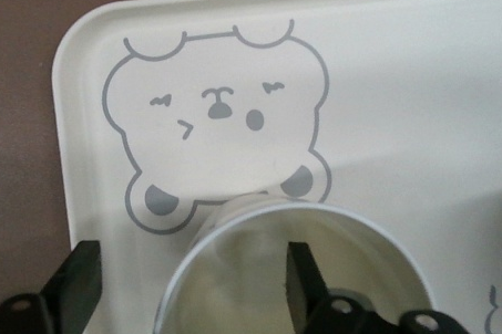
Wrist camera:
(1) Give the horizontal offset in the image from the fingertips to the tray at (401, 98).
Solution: Right: 9.5 centimeters.
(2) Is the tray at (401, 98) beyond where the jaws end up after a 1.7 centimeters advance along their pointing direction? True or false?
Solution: True.
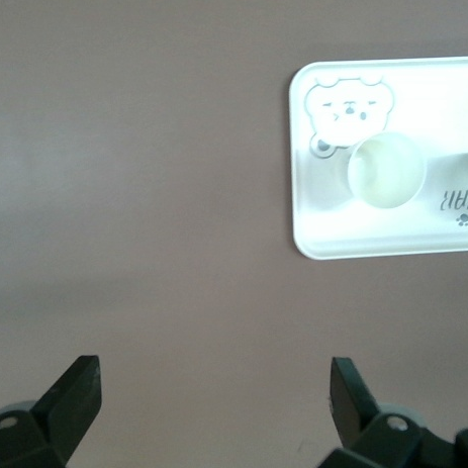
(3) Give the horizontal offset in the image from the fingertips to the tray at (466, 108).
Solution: Right: 27.1 centimeters.
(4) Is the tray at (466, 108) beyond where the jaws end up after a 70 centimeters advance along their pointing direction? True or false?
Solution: False.
